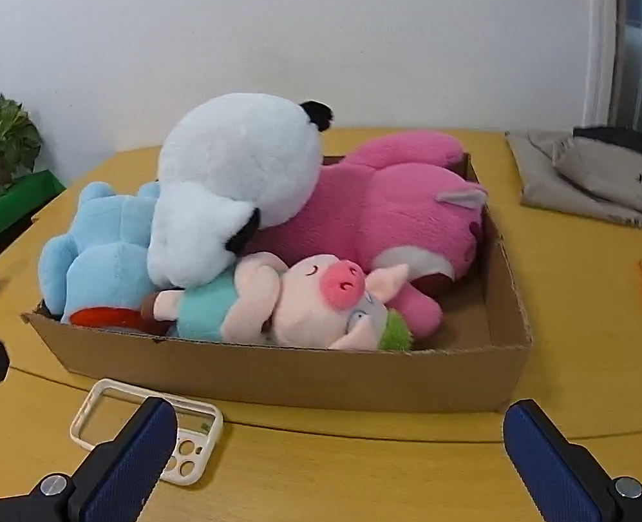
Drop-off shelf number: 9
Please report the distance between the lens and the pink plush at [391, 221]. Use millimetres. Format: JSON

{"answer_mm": 346}

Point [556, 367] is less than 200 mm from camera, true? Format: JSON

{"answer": false}

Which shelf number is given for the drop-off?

The drop-off shelf number is 9.

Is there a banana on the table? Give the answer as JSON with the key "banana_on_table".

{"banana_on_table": "no"}

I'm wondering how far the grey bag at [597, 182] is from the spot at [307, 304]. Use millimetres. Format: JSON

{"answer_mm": 530}

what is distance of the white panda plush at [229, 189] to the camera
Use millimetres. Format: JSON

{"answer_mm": 300}

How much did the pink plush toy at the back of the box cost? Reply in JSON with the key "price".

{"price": "can't tell from the photo"}

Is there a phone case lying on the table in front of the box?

Yes, a phone case is lying on the table in front of the box.

